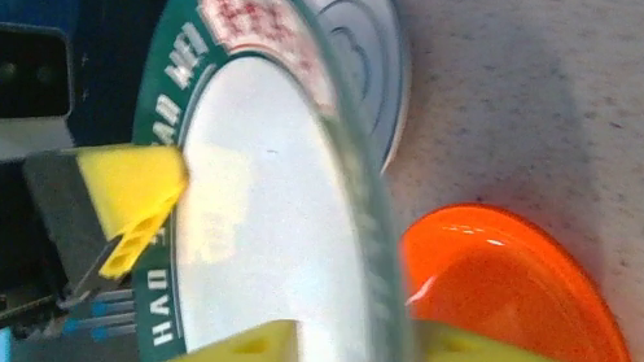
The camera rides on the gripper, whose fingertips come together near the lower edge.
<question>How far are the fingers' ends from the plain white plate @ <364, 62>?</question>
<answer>Straight-line range from the fingertips to the plain white plate @ <364, 62>: 0.259m.</answer>
